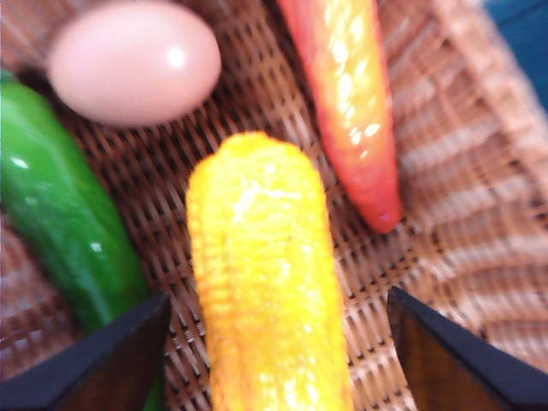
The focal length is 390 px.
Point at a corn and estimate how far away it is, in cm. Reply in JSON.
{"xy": [265, 283], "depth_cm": 11.8}
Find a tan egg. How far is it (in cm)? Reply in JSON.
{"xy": [132, 62], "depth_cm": 13.6}
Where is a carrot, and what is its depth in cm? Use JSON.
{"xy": [352, 103], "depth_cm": 14.2}
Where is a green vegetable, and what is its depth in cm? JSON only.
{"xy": [60, 222], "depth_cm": 13.6}
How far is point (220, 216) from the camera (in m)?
0.121
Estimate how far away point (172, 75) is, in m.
0.141
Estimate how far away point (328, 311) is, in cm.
12.5
